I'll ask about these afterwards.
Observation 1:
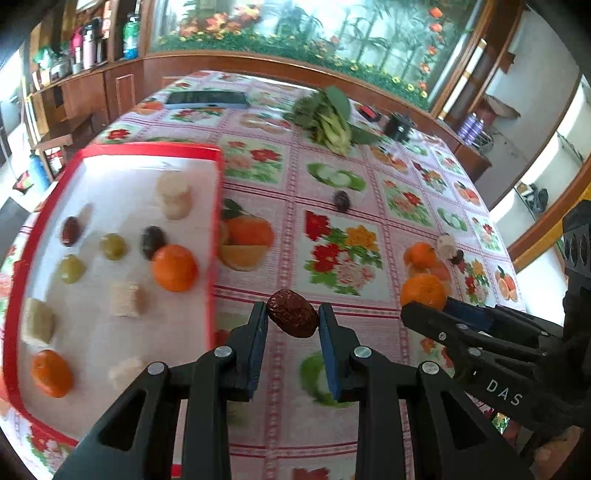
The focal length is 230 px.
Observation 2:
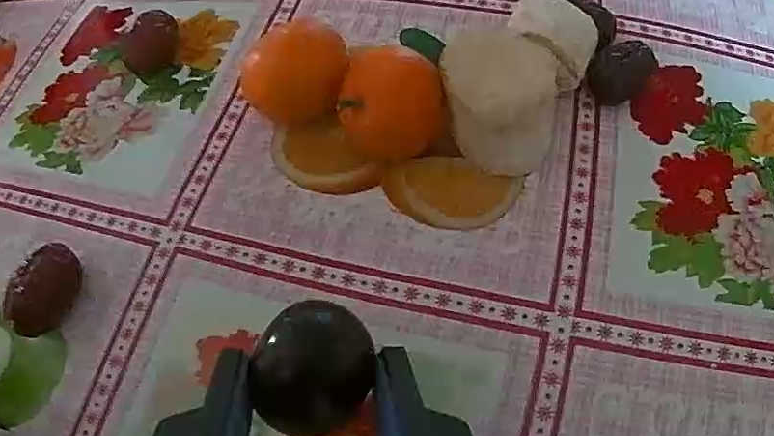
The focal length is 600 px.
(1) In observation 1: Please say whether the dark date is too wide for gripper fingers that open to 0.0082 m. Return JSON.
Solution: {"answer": true}
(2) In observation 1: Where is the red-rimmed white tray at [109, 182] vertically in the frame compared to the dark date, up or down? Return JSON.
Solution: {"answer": "up"}
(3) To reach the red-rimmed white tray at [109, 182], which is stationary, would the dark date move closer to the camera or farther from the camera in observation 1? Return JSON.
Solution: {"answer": "farther"}
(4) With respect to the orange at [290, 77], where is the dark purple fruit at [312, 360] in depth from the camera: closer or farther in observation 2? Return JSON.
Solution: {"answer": "closer"}
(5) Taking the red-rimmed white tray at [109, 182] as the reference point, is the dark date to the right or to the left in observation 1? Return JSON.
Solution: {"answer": "right"}
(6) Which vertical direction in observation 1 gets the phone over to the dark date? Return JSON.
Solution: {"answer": "down"}
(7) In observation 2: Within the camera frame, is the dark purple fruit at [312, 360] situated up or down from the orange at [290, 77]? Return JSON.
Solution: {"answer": "down"}
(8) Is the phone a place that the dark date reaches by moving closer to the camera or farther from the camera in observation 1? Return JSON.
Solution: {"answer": "farther"}
